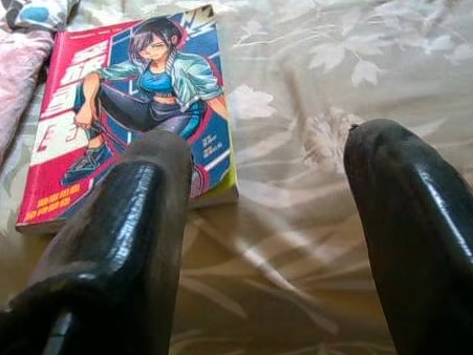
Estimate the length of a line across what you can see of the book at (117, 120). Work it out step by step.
Actual size ≈ 14.2 cm
Edges: (36, 134), (225, 102)
Apparent size = sqrt((225 - 36)^2 + (134 - 102)^2) = 192 px
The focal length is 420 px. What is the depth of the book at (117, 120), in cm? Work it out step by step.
Depth = focal length * actual size / apparent size = 420 * 14.2 / 192 = 31.1 cm
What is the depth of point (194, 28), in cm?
37.0
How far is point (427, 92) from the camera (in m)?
0.326
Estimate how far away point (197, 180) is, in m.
0.274
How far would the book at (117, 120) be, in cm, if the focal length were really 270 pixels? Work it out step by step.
Depth = focal length * actual size / apparent size = 270 * 14.2 / 192 = 20.0 cm
